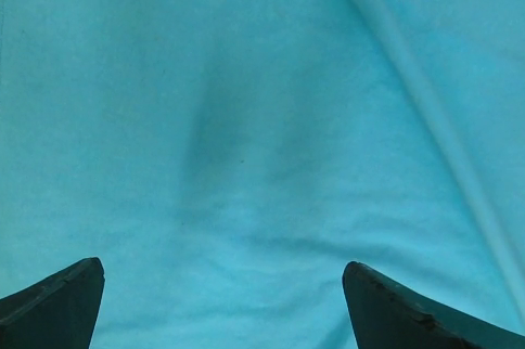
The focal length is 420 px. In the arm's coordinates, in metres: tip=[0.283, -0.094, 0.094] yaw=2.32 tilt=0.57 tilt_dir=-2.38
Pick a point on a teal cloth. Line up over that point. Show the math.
Teal cloth: pixel (234, 127)
Going straight down, the gripper lands at: (226, 210)
Gap right in the picture ≈ 0.003 m
Gap up in the picture ≈ 0.045 m
Picture right, in the arm's axes = (cos(yaw), sin(yaw)) = (cos(2.32), sin(2.32)) = (-0.681, 0.732)
Picture up, in the arm's axes = (-sin(yaw), cos(yaw)) = (-0.732, -0.681)
Move = gap right × picture right + gap up × picture up = 0.003 × (-0.681, 0.732) + 0.045 × (-0.732, -0.681) = (-0.035, -0.028) m
Target = tip + move = (0.283, -0.094) + (-0.035, -0.028) = (0.248, -0.122) m
Length of the move = √((-0.035)² + (-0.028)²) = 0.045 m
Lined up to begin with (within 0.02 m)? 0.045 ≥ 0.02, so no
